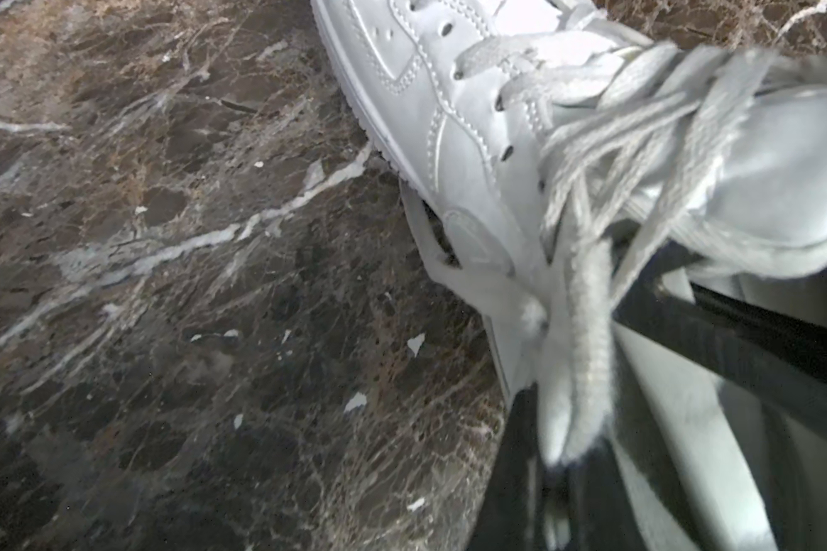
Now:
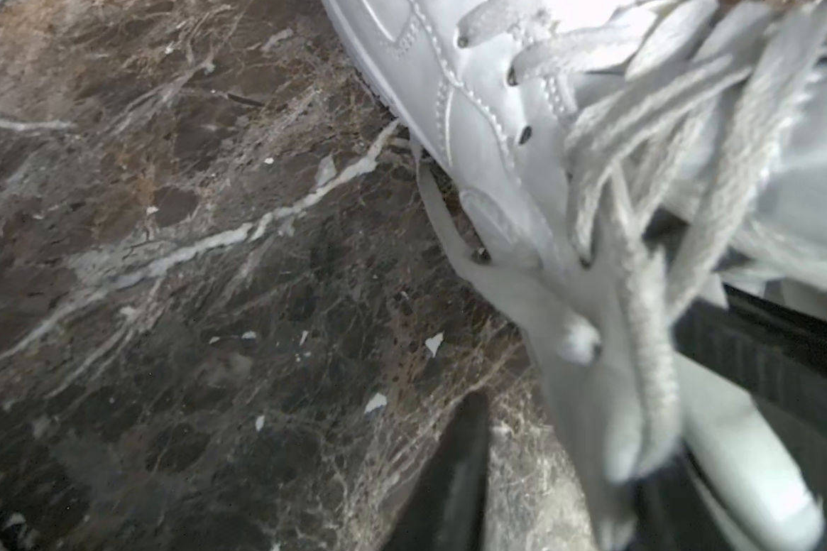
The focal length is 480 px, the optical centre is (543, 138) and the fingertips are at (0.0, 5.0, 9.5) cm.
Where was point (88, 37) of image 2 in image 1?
[88, 44]
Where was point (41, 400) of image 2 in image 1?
[17, 395]
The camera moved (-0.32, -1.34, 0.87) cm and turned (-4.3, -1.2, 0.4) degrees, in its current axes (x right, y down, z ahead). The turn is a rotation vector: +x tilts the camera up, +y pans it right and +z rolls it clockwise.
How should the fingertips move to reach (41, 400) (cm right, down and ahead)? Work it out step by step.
Same point in image 1: (17, 395)
Lens distortion: small
Without the rotation = (17, 395) rotated by (4.3, 1.2, -0.4) degrees = (58, 349)
Disparity in y = 349 − 400 = -51 px
Pixels from centre = 349 − 138 = 211 px
Depth = (focal length × move down − pixels from centre × move ahead) / disparity = (480 × (-1.34) − 211 × 0.87) / (-51) = (-643.2 − 183.57) / (-51) = -826.77 / (-51) = 16.2 cm
Right of the camera ≈ -17.0 cm
Down from the camera ≈ 8.4 cm
Offset = (right, down, depth) − fingertips = (-17.0, 8.4, 16.2) − (0.0, 5.0, 9.5) = (-17.0, 3.4, 6.7) cm
Would closing now pinch that exact spot? no
